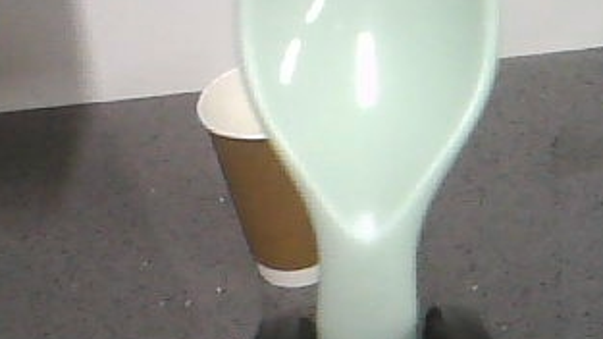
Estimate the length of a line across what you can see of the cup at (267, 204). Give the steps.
True span: about 14.5 cm
Edge pixels: (214, 79), (302, 286)
Apparent span = sqrt((302 - 214)^2 + (286 - 79)^2) = 225 px
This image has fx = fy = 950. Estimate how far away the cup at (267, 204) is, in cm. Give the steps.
Depth = focal length * true span / apparent span = 950 * 14.5 / 225 = 61.2 cm
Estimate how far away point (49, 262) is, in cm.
67.0
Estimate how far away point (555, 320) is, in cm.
57.0
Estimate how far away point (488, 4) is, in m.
0.136
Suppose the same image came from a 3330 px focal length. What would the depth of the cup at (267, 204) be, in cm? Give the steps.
Depth = focal length * true span / apparent span = 3330 * 14.5 / 225 = 214.6 cm
